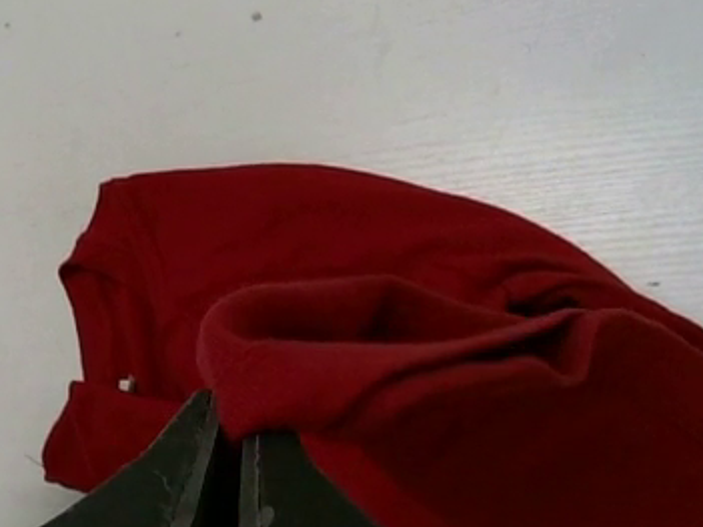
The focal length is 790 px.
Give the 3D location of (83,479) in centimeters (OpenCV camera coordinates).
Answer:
(-16.0, 12.9, 44.7)

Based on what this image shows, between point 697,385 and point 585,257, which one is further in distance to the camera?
point 585,257

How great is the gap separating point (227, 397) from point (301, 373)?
0.53 inches

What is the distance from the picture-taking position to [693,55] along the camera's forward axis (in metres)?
0.384

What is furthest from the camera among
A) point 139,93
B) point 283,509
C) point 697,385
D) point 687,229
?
point 139,93

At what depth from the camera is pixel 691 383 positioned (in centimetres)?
31.0

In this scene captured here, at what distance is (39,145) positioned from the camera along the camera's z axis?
0.529 meters

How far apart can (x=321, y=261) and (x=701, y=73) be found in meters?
0.200

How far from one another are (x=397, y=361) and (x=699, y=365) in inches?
8.36

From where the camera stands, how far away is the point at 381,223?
1.380 feet

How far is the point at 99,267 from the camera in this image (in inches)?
18.90

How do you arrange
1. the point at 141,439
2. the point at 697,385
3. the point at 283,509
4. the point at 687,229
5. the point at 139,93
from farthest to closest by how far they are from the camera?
1. the point at 139,93
2. the point at 141,439
3. the point at 687,229
4. the point at 697,385
5. the point at 283,509

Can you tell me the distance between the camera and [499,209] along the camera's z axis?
1.308 feet

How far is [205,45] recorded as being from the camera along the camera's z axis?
49.2 centimetres

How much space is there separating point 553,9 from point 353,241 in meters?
0.152

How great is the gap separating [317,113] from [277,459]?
364 millimetres

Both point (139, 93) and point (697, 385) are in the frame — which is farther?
point (139, 93)

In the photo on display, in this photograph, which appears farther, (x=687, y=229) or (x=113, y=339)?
(x=113, y=339)

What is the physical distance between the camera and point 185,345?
0.443 m

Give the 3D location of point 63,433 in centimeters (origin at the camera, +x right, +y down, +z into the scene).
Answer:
(-17.4, 10.3, 45.4)

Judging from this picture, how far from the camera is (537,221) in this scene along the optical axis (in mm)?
393

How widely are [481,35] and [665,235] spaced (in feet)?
0.458

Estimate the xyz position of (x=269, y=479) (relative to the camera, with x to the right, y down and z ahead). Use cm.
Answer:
(-1.0, 2.7, 9.6)
